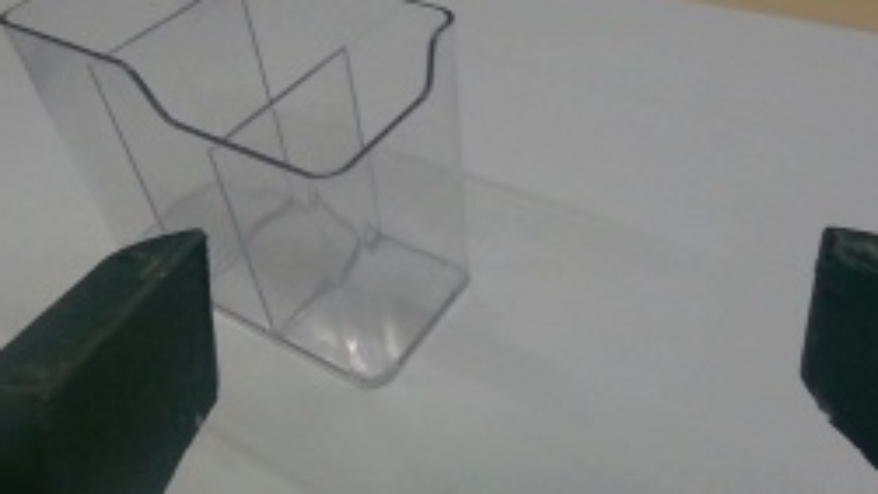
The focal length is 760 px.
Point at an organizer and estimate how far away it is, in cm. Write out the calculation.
Position in the image: (246, 82)
Edges: (55, 117), (464, 209)
Size in pixels = √((464 − 55)² + (209 − 117)²) = 419 px
Real size ≈ 12.9 cm
Depth = focal length × real size / size in pixels = 760 × 12.9 / 419 = 23.4 cm
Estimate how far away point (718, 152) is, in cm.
30.7
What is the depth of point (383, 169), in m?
0.19
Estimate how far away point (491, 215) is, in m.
0.29
